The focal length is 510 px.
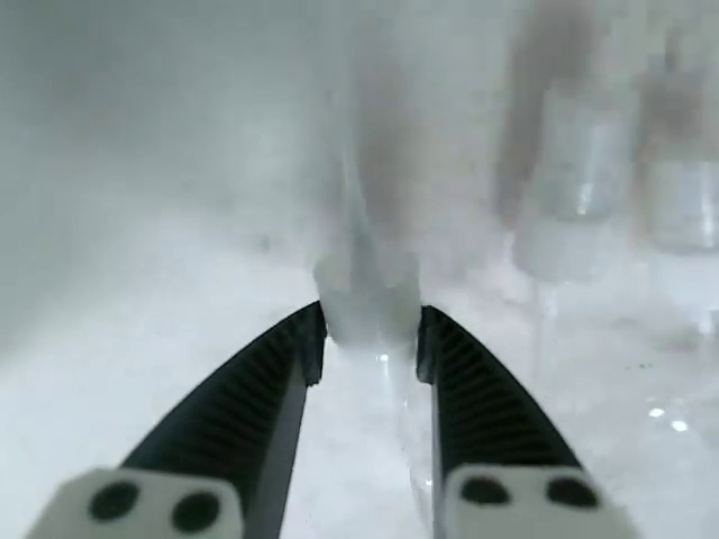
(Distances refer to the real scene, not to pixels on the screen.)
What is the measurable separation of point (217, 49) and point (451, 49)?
5.3cm

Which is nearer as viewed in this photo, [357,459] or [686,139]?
[686,139]

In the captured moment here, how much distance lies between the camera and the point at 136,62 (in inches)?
4.44

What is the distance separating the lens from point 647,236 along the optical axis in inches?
5.89

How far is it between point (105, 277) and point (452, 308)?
0.101m

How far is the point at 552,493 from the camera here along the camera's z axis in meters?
0.075

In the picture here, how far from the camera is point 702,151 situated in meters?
0.136

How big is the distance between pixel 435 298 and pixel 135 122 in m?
0.094

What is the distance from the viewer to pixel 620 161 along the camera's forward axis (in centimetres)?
13.4

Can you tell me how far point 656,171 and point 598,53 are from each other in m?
0.038

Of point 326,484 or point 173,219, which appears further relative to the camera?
point 326,484

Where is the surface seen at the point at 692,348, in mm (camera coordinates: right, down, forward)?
(110, 27, 173)

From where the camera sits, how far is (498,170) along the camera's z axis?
136 millimetres

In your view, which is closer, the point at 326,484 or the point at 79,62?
the point at 79,62

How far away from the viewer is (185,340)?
0.495ft

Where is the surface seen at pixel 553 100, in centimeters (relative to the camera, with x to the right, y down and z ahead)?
(4.6, -4.2, 12.7)

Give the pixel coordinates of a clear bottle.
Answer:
(369, 285)

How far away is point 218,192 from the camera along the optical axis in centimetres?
13.2
